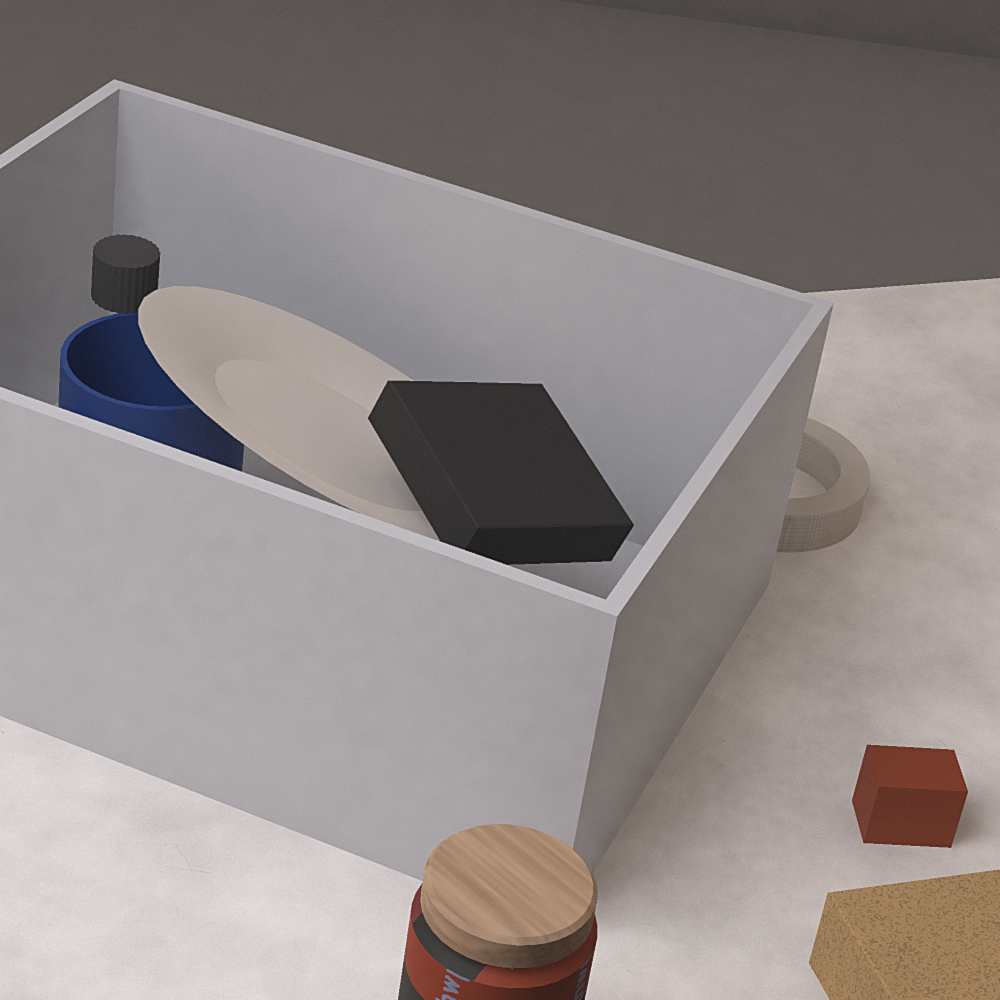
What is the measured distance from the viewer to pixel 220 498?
1.035 metres

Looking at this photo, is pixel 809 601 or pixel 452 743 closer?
pixel 452 743

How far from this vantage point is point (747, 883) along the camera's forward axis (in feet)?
3.673

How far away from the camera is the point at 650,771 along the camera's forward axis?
1.165m

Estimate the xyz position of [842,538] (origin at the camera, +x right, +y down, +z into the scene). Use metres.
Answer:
(0.185, 0.021, 1.358)

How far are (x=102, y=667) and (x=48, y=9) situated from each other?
2343 millimetres

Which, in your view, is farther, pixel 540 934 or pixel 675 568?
pixel 675 568

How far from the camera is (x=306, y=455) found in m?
1.140

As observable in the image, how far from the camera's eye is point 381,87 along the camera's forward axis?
3.232 meters

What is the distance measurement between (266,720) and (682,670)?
19.9cm

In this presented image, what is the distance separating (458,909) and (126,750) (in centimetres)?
29.3

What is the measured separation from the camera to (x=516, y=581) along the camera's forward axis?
3.264 ft

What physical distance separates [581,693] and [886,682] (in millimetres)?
296

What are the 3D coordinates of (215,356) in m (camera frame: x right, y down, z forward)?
(-0.133, -0.067, 1.181)

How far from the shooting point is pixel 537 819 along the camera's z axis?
105.1cm

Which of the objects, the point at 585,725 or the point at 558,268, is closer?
the point at 585,725

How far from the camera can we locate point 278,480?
4.371ft
